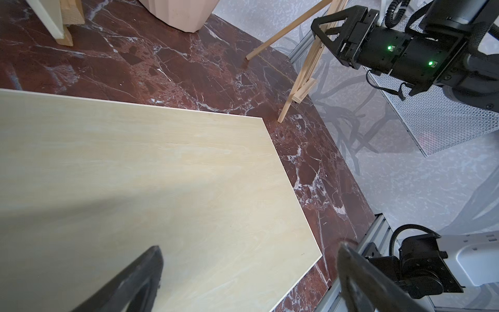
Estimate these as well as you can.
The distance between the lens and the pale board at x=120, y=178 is 191 millimetres.
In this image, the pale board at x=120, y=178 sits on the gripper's left.
